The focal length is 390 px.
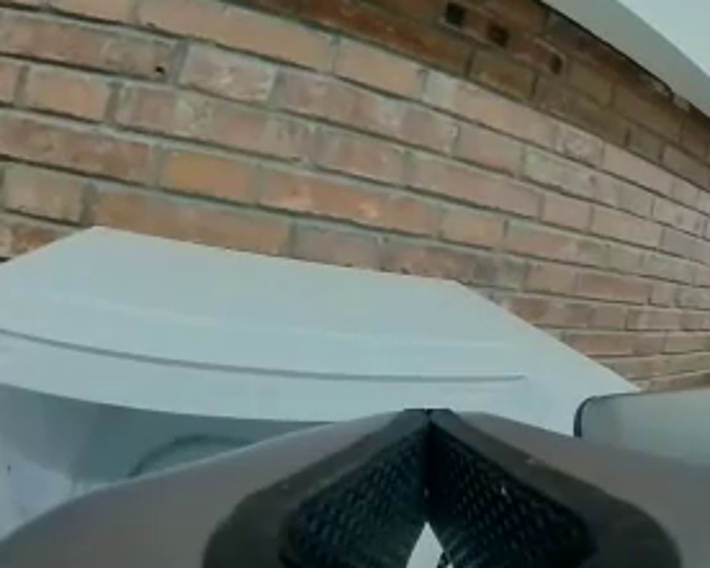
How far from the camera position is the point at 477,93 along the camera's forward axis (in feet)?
1.579

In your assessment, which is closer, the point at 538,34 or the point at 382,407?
the point at 382,407

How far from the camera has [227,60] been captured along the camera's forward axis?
0.402 metres

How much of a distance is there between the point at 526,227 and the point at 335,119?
13.16 inches

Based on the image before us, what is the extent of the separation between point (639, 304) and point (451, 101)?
59.4 cm

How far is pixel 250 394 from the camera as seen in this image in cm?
20.2

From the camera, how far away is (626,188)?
598 millimetres

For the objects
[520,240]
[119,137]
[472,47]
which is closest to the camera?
[119,137]

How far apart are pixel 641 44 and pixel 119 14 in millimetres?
724

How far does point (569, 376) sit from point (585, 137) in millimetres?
484

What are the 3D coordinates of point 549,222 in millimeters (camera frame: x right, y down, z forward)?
(313, -95, 571)

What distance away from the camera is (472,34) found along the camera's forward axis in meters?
0.454

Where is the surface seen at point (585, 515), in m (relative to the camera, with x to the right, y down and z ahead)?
(0.037, 0.041, 0.056)

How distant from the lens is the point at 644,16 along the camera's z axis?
358mm

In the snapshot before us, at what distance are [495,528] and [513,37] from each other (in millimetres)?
603

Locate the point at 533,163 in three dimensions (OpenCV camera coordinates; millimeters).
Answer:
(273, -183, 534)

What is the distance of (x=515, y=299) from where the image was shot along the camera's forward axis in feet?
1.946

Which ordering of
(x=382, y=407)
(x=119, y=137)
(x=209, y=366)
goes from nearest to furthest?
(x=209, y=366) < (x=382, y=407) < (x=119, y=137)

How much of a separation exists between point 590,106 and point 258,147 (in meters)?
0.535

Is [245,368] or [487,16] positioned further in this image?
[487,16]

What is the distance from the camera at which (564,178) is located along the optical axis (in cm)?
55.6

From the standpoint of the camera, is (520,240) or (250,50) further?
(520,240)

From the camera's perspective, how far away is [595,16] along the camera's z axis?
40.1 cm
